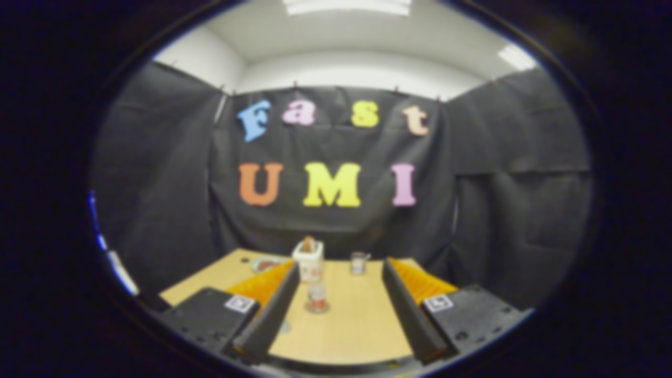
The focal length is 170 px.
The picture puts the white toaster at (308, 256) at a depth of 66.2 centimetres.
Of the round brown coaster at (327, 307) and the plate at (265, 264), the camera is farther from the plate.
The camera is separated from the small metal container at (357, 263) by 77.3 centimetres.
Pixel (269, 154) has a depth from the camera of 104.5 centimetres.
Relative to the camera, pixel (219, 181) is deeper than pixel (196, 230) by 16.5 centimetres.
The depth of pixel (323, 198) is 105.0 centimetres.
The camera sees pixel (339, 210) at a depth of 104.4 centimetres.
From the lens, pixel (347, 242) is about 103.6 centimetres away.
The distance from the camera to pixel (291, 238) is 101.9 centimetres.
